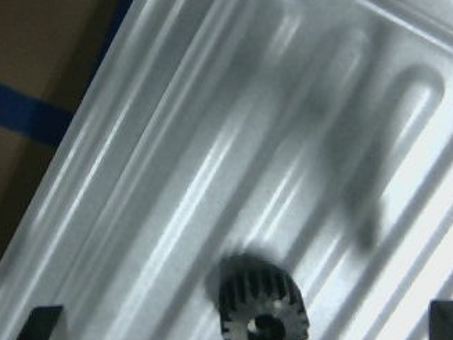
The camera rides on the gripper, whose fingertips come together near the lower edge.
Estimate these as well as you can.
shift to point the gripper at the ridged metal tray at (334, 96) (m):
right 0.02, up 0.06
